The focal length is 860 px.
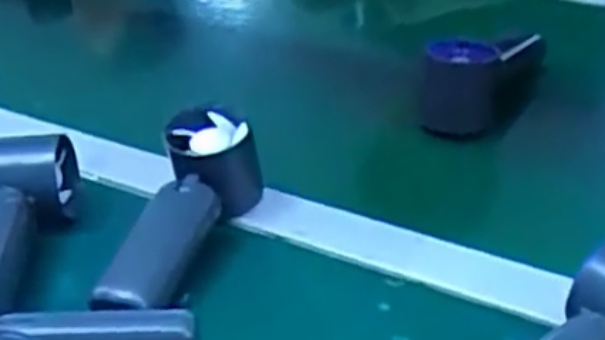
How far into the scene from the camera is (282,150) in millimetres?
1434

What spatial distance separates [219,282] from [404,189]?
31.74 inches

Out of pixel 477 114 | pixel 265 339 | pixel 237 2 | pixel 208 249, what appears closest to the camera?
pixel 265 339

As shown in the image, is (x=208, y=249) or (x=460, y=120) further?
(x=460, y=120)

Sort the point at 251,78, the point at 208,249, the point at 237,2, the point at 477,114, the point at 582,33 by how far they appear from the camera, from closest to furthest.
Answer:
the point at 208,249 < the point at 477,114 < the point at 582,33 < the point at 237,2 < the point at 251,78

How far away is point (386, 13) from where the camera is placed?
1.07 meters

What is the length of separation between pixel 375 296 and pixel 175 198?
129 mm

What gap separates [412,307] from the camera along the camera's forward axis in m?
0.46

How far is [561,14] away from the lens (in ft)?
3.03

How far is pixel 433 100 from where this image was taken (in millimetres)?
651

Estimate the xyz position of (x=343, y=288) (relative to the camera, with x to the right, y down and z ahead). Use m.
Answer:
(0.023, 0.066, 0.475)

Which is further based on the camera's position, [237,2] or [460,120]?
[237,2]

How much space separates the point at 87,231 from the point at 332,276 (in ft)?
0.53

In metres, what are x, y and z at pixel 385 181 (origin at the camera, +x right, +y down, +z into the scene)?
(0.124, 0.018, 1.278)

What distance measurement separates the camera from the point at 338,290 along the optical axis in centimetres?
47.2

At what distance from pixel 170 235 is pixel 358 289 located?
112 mm

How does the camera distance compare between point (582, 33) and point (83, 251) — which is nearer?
point (83, 251)

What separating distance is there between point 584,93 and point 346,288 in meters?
0.62

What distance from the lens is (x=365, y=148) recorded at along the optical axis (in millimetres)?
1265

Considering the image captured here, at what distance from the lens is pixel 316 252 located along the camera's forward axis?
502 millimetres

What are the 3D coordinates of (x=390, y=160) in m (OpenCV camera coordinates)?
(0.129, -0.014, 1.251)

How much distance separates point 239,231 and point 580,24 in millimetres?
553

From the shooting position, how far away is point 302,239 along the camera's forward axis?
52.2 centimetres
